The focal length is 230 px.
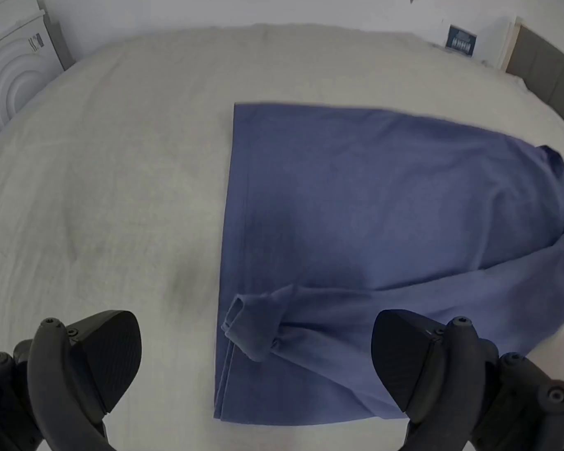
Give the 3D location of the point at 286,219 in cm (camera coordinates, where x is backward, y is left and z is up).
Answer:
(-20.8, -0.4, 0.5)

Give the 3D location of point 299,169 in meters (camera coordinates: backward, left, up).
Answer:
(-0.235, -0.018, 0.057)

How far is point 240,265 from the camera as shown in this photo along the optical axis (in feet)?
0.61

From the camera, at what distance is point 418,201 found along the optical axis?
0.22 meters

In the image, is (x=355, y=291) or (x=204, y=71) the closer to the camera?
(x=355, y=291)

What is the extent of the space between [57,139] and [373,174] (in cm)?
50.8

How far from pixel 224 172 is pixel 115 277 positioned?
15.1cm

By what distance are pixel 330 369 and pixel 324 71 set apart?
439 mm

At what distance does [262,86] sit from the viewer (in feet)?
1.05

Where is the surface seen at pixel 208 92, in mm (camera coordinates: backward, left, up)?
(-310, 112, 206)

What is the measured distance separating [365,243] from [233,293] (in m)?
0.12

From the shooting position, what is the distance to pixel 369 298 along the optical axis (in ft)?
0.58

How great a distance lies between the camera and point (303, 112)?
0.28 metres

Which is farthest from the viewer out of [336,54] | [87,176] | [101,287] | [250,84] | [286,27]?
[286,27]

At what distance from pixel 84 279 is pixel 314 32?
0.79m

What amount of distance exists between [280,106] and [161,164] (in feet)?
0.54

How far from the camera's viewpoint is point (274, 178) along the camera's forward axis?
22.8cm

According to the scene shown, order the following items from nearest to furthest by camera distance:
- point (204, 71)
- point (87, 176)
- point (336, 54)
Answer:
point (87, 176) → point (204, 71) → point (336, 54)

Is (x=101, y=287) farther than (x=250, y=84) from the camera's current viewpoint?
No

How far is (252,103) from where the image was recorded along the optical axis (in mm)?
268

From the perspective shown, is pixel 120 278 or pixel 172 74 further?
pixel 172 74

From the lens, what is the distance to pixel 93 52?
1.908ft

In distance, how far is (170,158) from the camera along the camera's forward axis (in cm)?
23.9
